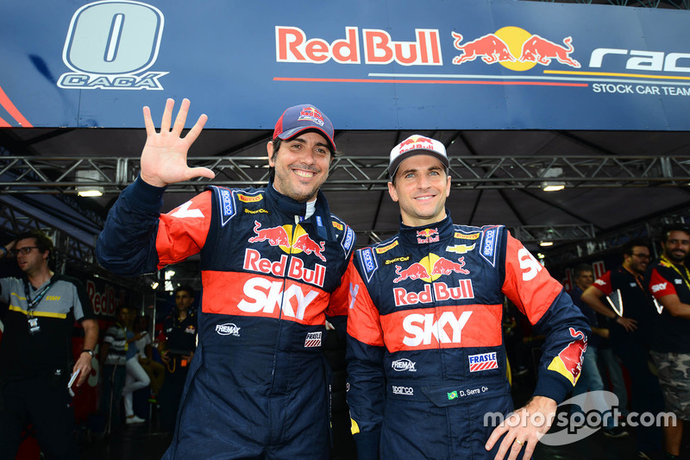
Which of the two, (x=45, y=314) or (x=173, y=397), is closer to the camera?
(x=45, y=314)

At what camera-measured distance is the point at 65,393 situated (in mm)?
3330

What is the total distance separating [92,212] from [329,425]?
22.9ft

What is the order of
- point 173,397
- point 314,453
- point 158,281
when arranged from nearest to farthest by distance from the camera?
point 314,453, point 173,397, point 158,281

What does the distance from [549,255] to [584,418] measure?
7.16 meters

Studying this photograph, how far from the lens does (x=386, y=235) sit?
1012 cm

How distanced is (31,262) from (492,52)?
454cm

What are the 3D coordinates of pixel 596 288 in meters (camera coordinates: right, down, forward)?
(2.80, 0.65, 4.79)

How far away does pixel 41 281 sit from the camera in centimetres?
360

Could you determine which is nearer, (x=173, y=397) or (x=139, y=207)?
(x=139, y=207)

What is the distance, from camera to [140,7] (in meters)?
3.83

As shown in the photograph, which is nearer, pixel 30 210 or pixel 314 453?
pixel 314 453

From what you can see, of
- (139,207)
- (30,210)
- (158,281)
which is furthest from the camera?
(158,281)

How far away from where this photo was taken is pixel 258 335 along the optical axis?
167 cm

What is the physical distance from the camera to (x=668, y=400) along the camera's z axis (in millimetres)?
3564

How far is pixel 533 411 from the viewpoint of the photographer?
4.76 feet

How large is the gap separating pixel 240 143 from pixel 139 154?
1229mm

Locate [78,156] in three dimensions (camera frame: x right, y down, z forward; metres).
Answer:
(-2.83, -0.78, 4.57)

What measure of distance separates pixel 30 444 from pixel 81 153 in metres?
3.20

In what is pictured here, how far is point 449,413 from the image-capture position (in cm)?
157

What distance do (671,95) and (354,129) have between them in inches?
128

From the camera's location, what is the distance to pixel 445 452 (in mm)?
1537

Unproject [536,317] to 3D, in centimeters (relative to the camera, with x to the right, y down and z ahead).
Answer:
(72, 33, 163)
